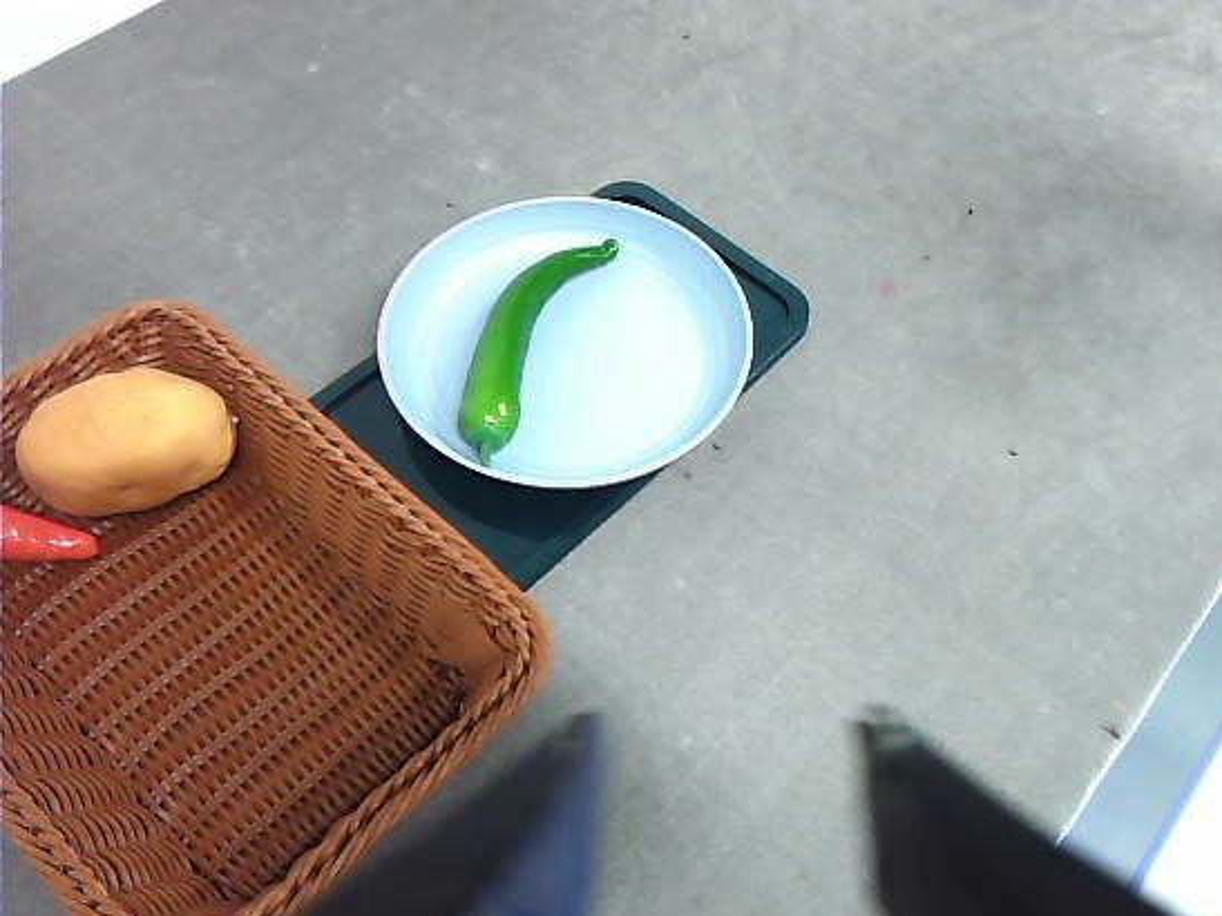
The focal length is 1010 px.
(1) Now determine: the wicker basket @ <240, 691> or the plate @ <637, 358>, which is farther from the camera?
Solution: The plate, by depth.
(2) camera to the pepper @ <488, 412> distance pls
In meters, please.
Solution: The pepper @ <488, 412> sits about 0.524 meters away.
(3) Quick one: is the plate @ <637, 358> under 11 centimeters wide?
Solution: No.
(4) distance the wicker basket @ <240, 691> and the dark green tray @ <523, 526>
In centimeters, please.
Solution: Close to 15.1 centimeters.
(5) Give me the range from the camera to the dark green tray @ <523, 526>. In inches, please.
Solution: The depth is 20.6 inches.
